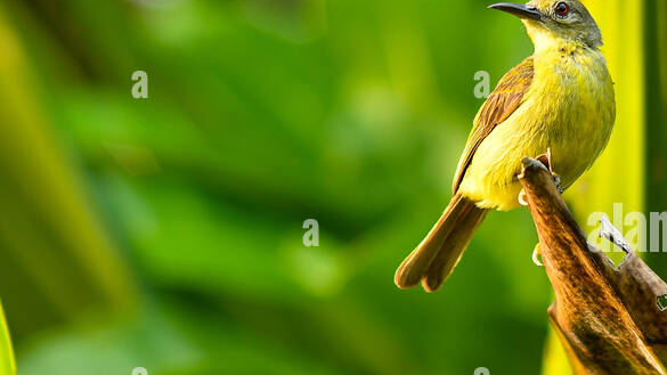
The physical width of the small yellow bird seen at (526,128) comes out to 4cm.
